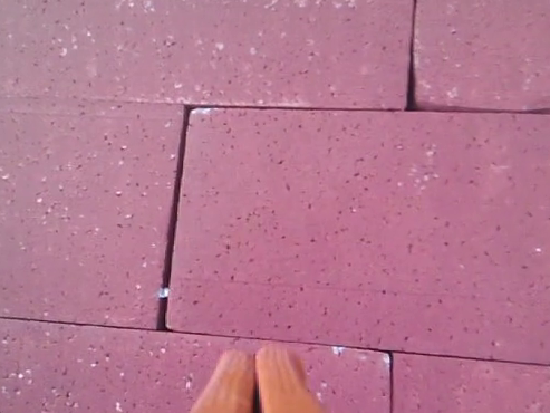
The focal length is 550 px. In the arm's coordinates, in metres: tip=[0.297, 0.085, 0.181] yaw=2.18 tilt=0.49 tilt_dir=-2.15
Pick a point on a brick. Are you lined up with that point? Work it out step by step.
Brick: pixel (430, 233)
Where the gripper would land: (314, 342)
Offset right in the image ≈ 0.054 m
Offset up in the image ≈ 0.053 m
Image right, in the arm's axes = (cos(yaw), sin(yaw)) = (cos(2.18), sin(2.18)) = (-0.572, 0.820)
Image up, in the arm's axes = (-sin(yaw), cos(yaw)) = (-0.820, -0.572)
Move = offset right * image right + offset up * image up = 0.054 * (-0.572, 0.820) + 0.053 * (-0.820, -0.572) = (-0.074, 0.014) m
Goal = tip + move = (0.297, 0.085) + (-0.074, 0.014) = (0.223, 0.099) m
Length of the move = sqrt((-0.074)^2 + 0.014^2) = 0.075 m
Lined up (within 0.02 m)? 0.075 >= 0.02, so no
